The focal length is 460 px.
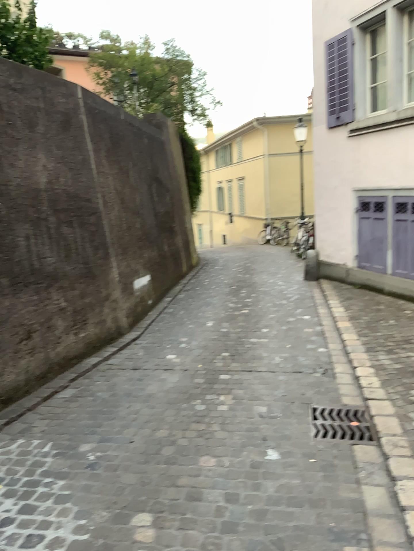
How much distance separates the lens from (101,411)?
3.34 meters

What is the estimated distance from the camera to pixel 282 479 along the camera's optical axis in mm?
2424

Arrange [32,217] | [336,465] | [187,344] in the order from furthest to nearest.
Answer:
1. [187,344]
2. [32,217]
3. [336,465]

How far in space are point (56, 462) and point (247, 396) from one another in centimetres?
146

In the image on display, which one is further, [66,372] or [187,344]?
[187,344]

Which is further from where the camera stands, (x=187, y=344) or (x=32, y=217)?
(x=187, y=344)

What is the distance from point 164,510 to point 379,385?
2043 millimetres

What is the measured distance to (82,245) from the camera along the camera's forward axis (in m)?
4.65

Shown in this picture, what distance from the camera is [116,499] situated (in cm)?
231

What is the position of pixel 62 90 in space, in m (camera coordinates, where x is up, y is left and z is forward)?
(1.78, 1.40, 4.47)

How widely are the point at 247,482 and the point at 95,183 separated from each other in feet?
11.8

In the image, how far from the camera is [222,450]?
2.75 meters

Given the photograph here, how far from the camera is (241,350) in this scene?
455 cm

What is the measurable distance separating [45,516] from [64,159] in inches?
129

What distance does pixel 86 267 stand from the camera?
15.4 feet

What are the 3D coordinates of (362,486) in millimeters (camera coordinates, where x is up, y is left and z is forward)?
(-1082, -784, 2350)

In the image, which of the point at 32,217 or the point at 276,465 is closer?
the point at 276,465

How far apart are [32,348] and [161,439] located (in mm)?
1490

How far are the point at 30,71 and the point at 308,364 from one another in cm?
354

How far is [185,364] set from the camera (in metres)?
4.26

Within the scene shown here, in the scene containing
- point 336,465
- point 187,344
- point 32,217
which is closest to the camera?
point 336,465

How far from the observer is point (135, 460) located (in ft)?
8.72

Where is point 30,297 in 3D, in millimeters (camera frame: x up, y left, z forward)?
(-191, 1462, 3807)
